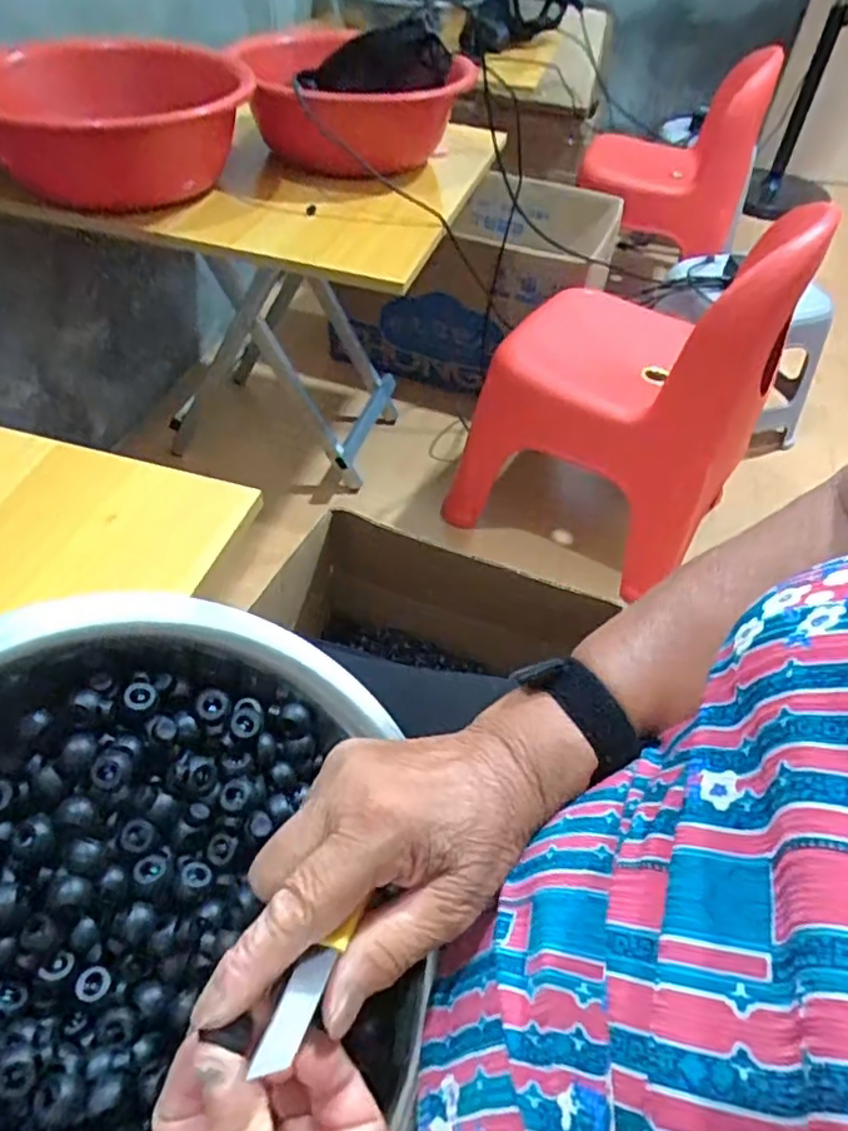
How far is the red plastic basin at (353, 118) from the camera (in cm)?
92.2
